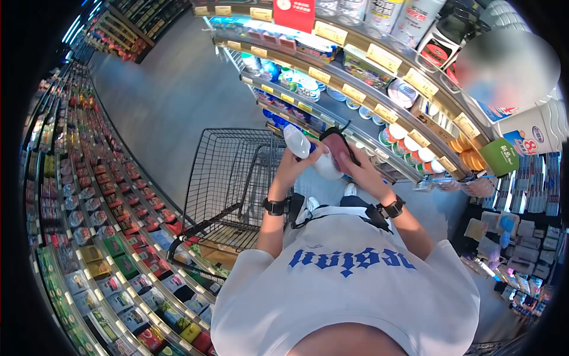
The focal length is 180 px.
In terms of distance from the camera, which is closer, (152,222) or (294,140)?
(294,140)

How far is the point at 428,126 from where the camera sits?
0.36m

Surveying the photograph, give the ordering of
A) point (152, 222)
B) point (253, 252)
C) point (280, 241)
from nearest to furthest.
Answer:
point (253, 252) < point (280, 241) < point (152, 222)

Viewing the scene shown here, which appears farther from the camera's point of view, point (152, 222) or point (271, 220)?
point (152, 222)

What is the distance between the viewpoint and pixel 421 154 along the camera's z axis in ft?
1.76

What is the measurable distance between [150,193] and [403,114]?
2141 mm

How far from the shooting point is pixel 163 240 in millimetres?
1172

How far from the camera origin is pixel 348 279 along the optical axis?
24.3 cm

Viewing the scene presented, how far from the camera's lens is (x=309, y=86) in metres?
0.59

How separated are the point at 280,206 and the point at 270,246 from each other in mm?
101

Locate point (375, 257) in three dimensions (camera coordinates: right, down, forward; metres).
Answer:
(0.141, 0.136, 0.290)

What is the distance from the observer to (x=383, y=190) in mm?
373

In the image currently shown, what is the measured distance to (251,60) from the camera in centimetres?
62.0

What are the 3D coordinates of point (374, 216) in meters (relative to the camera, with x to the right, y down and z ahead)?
(0.185, 0.083, 0.405)

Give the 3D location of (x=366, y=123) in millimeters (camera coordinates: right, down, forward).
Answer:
(285, -241, 688)

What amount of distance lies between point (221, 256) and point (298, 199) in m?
0.67

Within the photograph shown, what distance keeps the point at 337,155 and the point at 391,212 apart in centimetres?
18.8

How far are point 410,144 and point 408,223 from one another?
31.5 centimetres

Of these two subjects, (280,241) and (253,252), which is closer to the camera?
(253,252)

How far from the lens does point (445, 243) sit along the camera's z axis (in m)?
0.28

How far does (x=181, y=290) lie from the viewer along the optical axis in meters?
0.85

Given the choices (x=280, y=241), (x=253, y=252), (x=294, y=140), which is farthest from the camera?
(x=280, y=241)

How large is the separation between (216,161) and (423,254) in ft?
3.22
